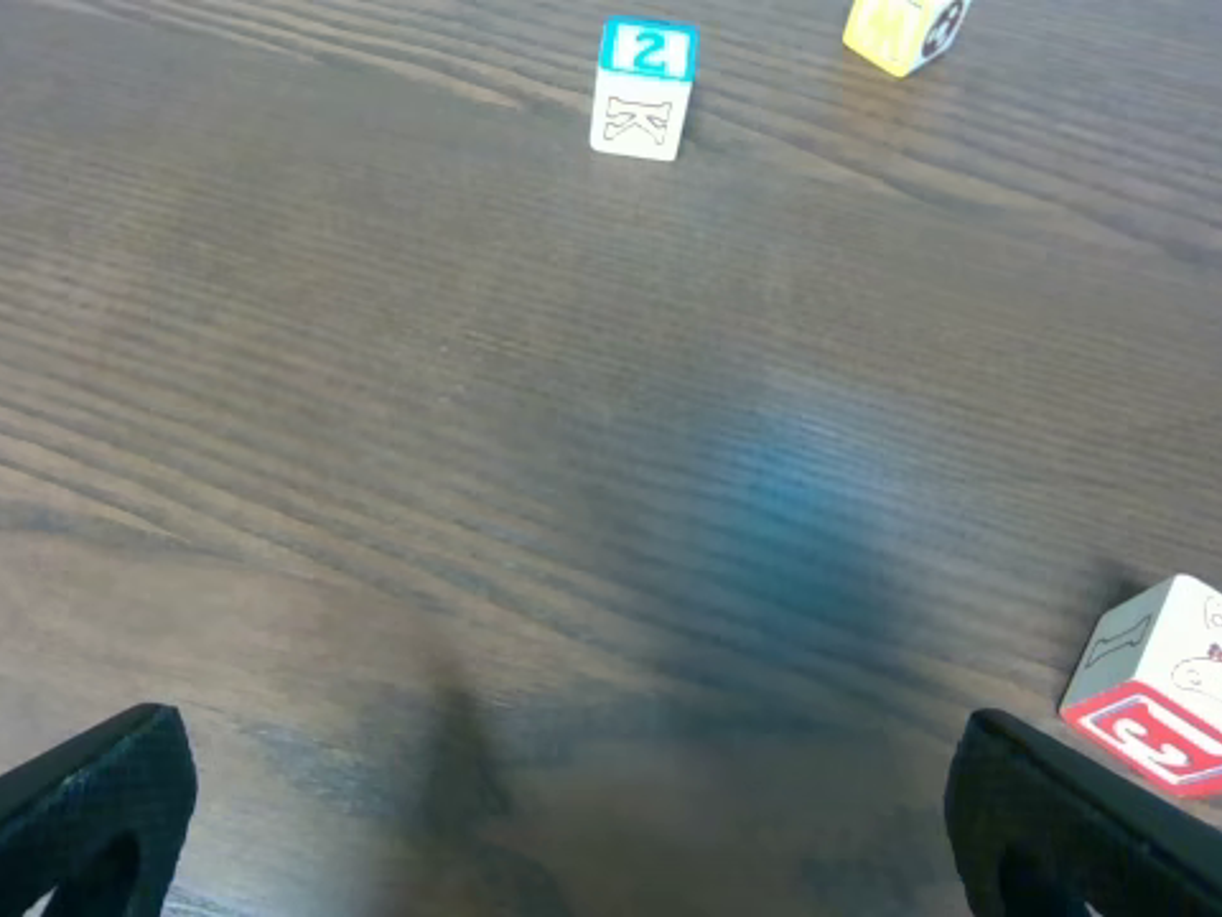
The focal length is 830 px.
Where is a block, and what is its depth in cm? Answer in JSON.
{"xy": [1182, 699], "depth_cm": 16.2}
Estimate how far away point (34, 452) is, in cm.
20.8
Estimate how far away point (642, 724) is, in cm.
18.3
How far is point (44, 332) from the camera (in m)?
0.226
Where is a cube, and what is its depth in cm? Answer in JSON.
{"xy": [877, 36], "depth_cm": 30.5}
